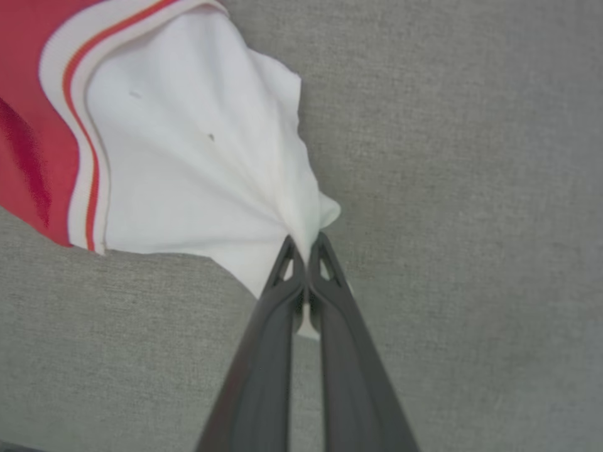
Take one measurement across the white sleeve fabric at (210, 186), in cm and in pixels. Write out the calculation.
True size ~ 12.1 cm
Endpoints: (161, 28), (239, 279)
Size in the image = sqrt((239 - 161)**2 + (279 - 28)**2) = 263 px
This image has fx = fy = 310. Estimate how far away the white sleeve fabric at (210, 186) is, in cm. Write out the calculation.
Distance = focal length * true size / size in the image = 310 * 12.1 / 263 = 14.3 cm
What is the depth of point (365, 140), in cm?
15.0
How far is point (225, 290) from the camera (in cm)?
15.0
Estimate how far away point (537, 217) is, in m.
0.154
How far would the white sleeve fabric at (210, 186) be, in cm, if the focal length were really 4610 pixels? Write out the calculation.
Distance = focal length * true size / size in the image = 4610 * 12.1 / 263 = 212.1 cm
